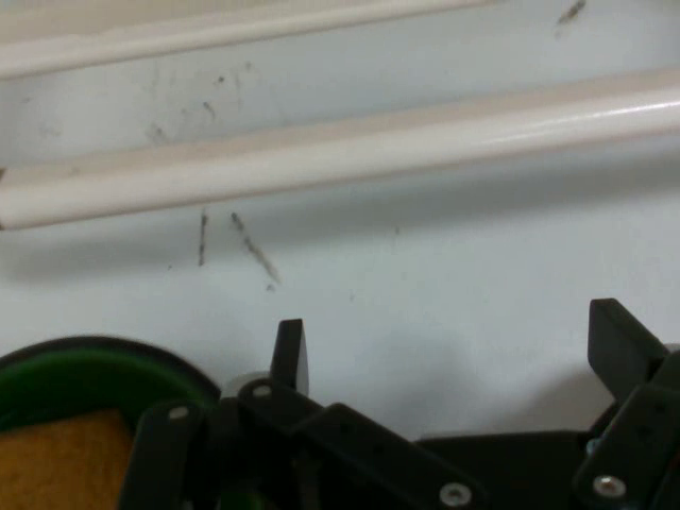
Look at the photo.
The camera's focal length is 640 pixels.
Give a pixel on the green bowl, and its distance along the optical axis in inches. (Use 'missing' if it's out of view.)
(80, 373), 8.6 inches
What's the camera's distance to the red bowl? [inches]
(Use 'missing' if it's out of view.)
missing
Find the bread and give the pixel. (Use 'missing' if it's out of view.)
(58, 459)
